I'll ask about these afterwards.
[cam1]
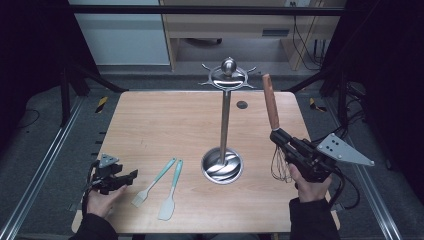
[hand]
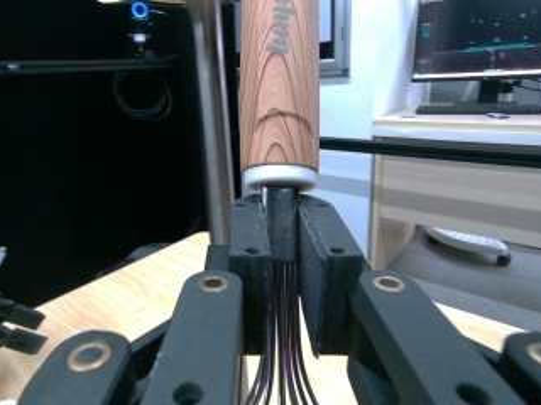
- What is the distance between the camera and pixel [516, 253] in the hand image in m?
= 1.92
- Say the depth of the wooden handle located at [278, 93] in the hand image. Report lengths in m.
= 0.13
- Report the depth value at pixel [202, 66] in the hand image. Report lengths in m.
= 0.21
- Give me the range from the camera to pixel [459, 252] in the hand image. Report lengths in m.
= 1.95
